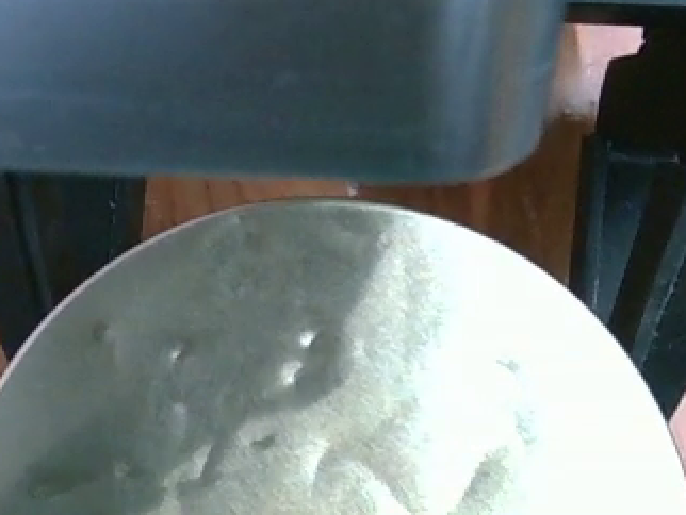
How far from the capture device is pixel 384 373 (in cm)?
9.0

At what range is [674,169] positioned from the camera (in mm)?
102

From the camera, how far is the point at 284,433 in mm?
89

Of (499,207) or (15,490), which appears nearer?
(15,490)

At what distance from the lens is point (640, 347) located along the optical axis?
11.1 cm

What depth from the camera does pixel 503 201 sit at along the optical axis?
16.2 cm

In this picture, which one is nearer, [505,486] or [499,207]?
[505,486]

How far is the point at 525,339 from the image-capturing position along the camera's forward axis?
9.0 cm

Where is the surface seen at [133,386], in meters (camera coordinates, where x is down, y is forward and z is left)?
(0.014, 0.090, 0.023)

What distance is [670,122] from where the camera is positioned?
0.10 metres

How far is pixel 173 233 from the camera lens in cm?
9.3

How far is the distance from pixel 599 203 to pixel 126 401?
64 millimetres

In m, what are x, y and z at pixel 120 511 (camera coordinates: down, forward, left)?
(0.027, 0.087, 0.024)

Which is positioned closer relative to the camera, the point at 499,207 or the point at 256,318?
the point at 256,318

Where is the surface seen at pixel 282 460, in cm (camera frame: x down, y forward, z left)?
(2.2, 8.8, 0.7)

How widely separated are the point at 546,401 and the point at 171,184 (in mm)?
95

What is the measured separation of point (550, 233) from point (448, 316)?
7.7 cm

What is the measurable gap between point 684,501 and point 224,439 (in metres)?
0.05

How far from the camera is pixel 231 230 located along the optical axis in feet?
0.30

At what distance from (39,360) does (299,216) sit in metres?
0.03
